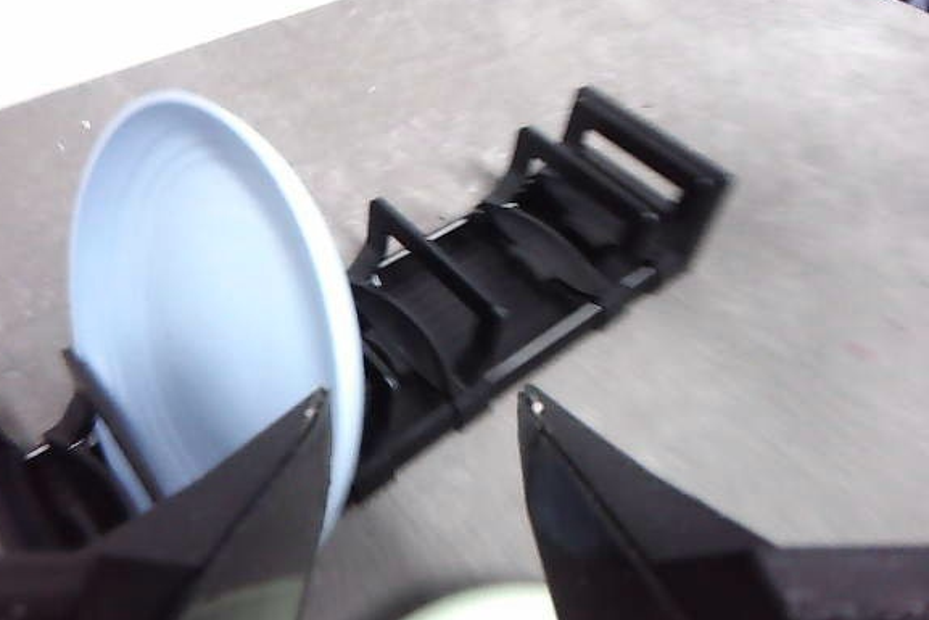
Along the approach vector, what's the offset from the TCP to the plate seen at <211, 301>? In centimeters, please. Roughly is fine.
About 18 centimeters, forward only.
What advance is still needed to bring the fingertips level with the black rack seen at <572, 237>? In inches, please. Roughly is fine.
Estimated 13 inches.
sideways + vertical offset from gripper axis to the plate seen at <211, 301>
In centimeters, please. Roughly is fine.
In the gripper's own frame, pointing the fingers straight at the plate seen at <211, 301> calls for a shift of 9 centimeters left and 6 centimeters down.
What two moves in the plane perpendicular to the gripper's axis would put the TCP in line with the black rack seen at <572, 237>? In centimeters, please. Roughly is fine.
To center the black rack seen at <572, 237> on the tool axis, the gripper moves 9 centimeters right and 8 centimeters down.
